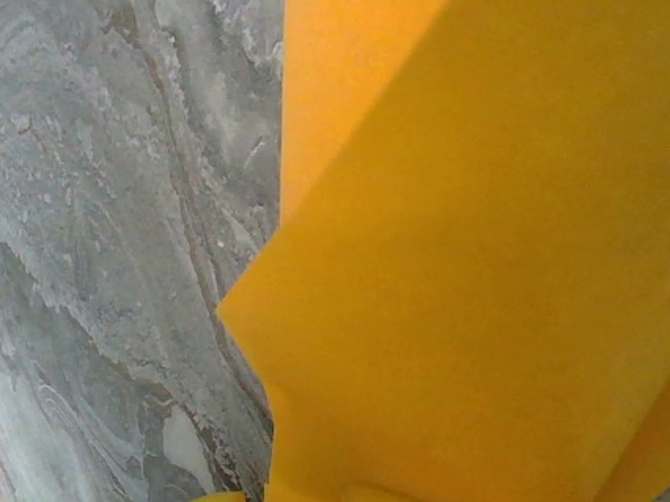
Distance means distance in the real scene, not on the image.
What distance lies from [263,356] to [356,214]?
0.028 meters

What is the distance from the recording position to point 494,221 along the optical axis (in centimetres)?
6.4

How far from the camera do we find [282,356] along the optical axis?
0.087 m

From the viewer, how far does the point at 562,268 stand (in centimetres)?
6.1

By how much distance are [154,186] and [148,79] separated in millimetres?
21

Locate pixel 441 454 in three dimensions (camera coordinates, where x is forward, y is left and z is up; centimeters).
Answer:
(7.4, -1.3, -2.5)

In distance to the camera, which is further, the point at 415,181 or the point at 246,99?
the point at 246,99

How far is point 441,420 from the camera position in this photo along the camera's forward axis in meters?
0.073

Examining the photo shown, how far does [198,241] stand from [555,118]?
0.241 feet

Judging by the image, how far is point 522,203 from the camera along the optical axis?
6.2 cm

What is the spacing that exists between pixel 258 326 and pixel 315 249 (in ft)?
0.056

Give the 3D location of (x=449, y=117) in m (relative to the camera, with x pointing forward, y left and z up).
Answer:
(0.066, -0.012, 0.014)

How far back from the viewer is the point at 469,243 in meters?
0.066

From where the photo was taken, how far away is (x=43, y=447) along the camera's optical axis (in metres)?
0.219

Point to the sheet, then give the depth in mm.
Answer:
(524, 222), 62 mm

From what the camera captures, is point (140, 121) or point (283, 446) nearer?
point (283, 446)

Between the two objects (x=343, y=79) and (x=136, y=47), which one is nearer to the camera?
(x=343, y=79)

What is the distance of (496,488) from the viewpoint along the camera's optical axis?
0.071 m
